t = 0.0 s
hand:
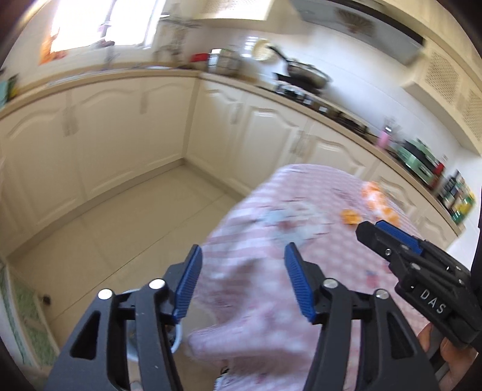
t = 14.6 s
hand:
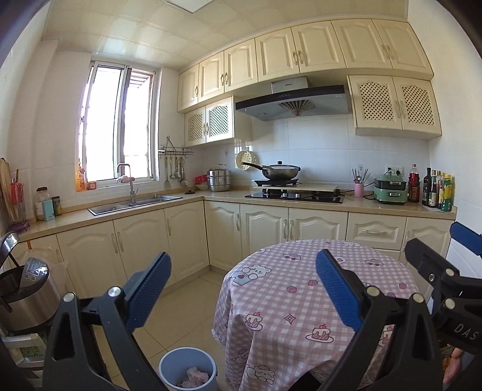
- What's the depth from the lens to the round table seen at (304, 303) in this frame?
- 36.3 centimetres
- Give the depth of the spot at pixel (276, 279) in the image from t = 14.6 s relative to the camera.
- 48.7 centimetres
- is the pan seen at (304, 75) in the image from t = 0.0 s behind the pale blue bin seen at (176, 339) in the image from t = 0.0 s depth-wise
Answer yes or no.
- yes
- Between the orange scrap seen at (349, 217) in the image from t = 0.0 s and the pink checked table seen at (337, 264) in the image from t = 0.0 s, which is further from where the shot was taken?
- the orange scrap
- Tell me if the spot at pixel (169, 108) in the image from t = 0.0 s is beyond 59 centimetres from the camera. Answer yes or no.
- yes
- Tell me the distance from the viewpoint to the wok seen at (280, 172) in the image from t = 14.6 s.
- 146.0 centimetres
